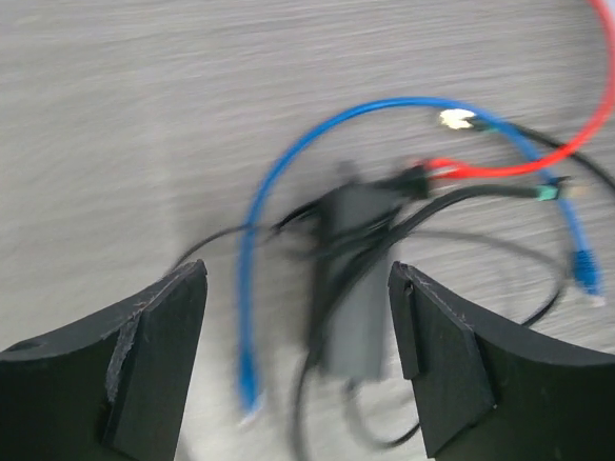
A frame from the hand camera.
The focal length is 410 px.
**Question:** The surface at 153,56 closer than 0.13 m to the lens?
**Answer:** No

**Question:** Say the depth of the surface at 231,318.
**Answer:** About 26.9 cm

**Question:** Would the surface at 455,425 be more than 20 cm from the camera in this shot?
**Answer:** No

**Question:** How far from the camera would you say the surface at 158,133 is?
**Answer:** About 27.4 cm

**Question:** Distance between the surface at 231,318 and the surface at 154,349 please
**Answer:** About 17.1 cm

